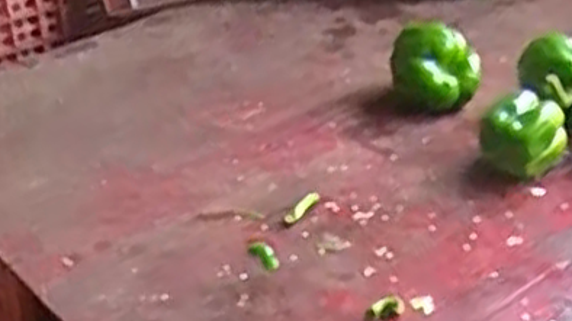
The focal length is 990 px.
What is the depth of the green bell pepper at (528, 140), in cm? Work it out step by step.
Opposite edges: (478, 135), (568, 136)
True span ≈ 7.9 cm
Apparent span = √((568 - 478)² + (136 - 135)²) = 90 px
Depth = focal length · true span / apparent span = 990 · 7.9 / 90 = 86.9 cm
